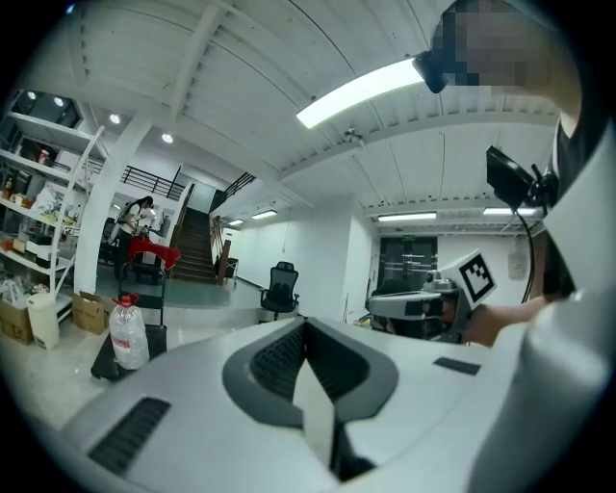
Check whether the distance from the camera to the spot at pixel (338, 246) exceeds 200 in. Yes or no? no
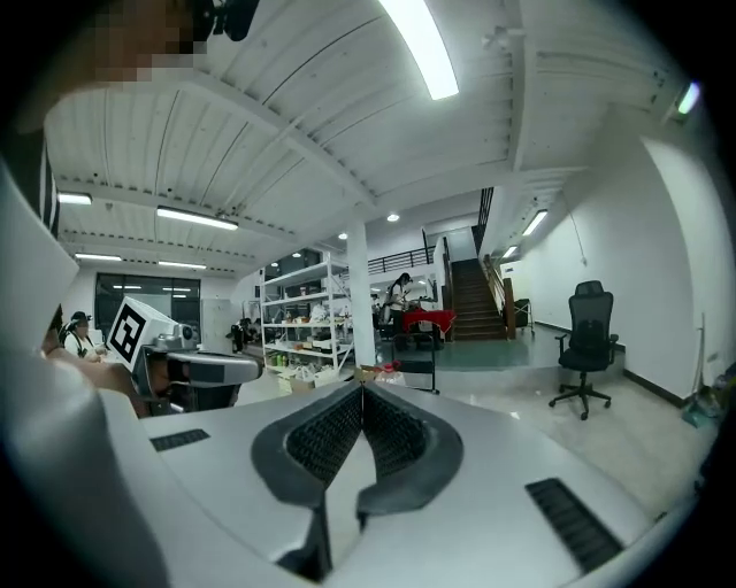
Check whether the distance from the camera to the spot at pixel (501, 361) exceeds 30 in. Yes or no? yes
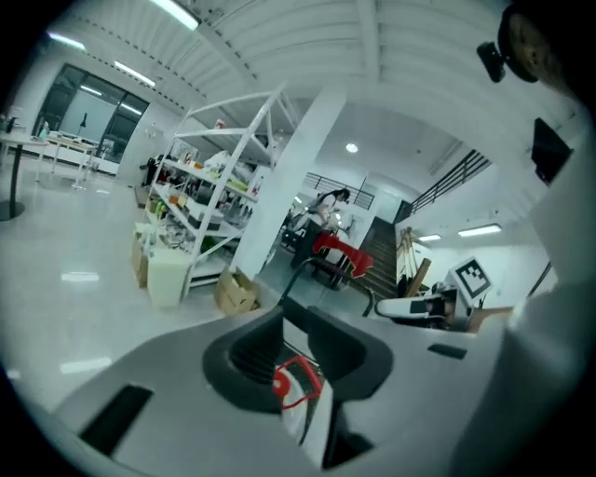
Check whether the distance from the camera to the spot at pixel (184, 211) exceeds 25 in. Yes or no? yes
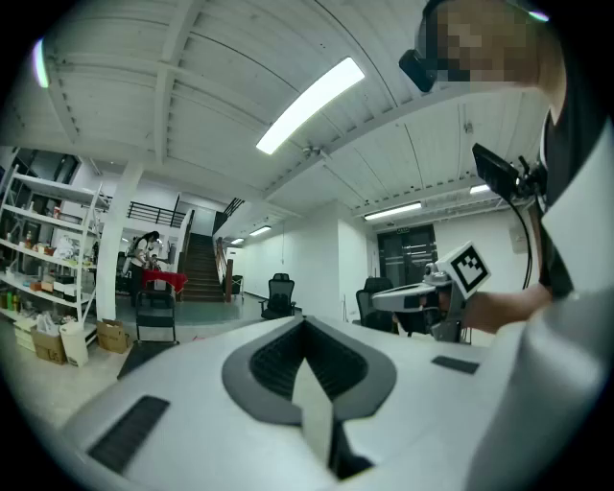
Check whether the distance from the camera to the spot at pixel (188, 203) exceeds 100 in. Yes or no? yes
